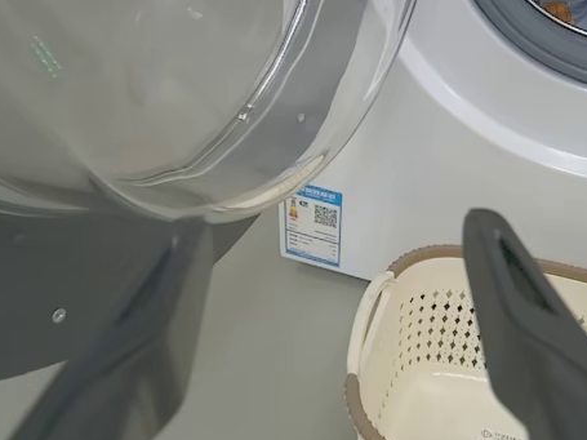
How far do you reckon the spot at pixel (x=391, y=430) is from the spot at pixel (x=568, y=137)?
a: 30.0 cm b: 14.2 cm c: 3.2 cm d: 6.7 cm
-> a
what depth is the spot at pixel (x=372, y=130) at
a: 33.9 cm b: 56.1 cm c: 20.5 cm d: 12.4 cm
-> b
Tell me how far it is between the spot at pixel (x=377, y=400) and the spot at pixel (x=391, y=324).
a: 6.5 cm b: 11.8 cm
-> a
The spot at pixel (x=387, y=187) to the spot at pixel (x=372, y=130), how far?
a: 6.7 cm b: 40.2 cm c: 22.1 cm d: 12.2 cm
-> a
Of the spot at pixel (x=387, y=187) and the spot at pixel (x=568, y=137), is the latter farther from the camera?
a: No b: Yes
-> a
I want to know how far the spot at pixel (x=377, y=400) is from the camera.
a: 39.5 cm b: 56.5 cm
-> b
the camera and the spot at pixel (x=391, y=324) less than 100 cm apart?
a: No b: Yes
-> b
